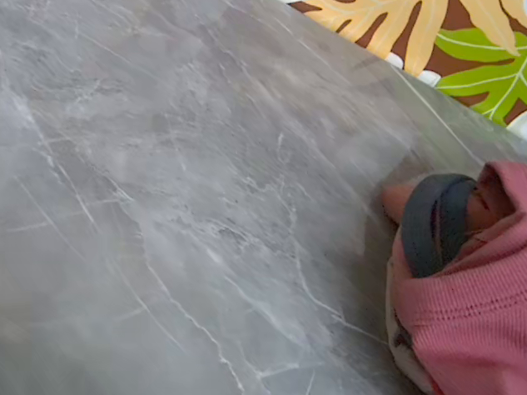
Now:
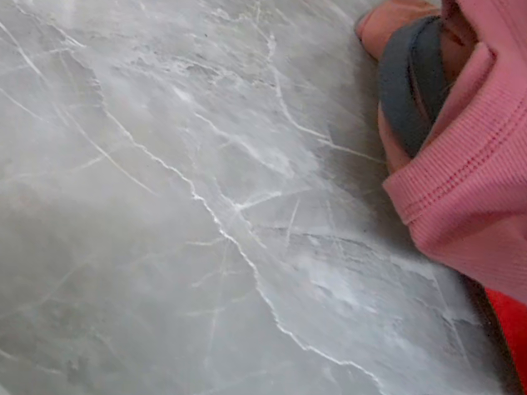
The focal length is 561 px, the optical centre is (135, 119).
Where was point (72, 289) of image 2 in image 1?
out of view
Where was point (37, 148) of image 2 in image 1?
[86, 294]
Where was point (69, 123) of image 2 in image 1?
[115, 273]
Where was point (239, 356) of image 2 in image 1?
out of view
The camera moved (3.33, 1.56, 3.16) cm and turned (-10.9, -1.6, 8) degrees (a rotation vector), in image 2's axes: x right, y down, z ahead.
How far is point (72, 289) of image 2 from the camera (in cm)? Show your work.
Same point in image 1: out of view, so can't triangulate
Depth ≈ 21.1 cm
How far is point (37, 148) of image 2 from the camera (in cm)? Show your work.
Same point in image 1: (86, 294)
Lens distortion: small, but non-square pixels can throw off triangulation
Depth ≈ 23.6 cm
